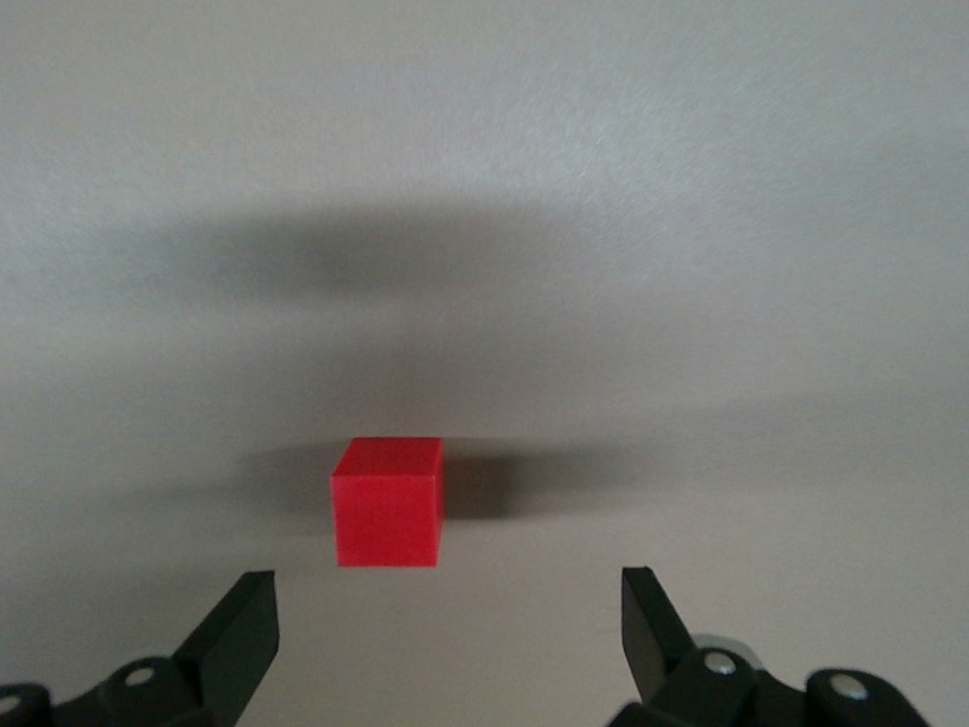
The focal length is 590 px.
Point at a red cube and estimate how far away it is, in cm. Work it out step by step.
Pixel: (388, 477)
Edges: (386, 438), (386, 565)
Span in the image = 565 - 438 = 127 px
True span: about 4.6 cm
Depth = focal length * true span / span in the image = 590 * 4.6 / 127 = 21.4 cm
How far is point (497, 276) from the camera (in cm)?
21.3
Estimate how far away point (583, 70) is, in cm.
19.5
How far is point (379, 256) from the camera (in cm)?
21.0
